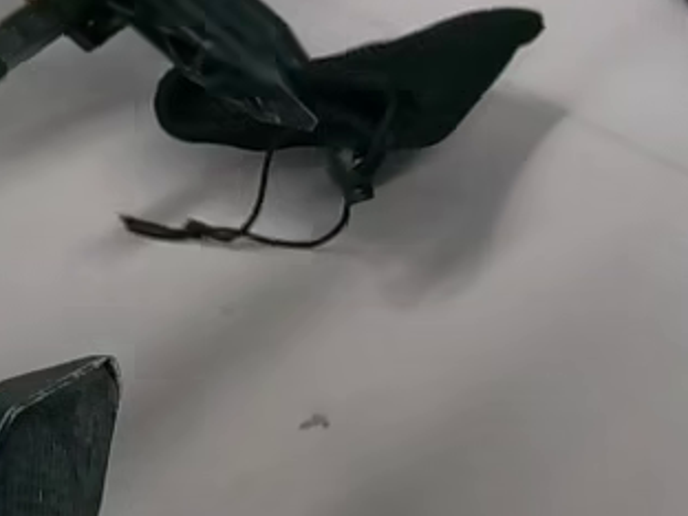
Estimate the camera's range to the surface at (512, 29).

roughly 35.4 centimetres

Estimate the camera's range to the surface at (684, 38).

roughly 46.2 centimetres

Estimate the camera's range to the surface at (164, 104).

roughly 32.8 centimetres

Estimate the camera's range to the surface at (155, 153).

roughly 33.8 centimetres

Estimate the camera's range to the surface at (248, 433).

roughly 23.7 centimetres

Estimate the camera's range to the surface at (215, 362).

roughly 25.7 centimetres

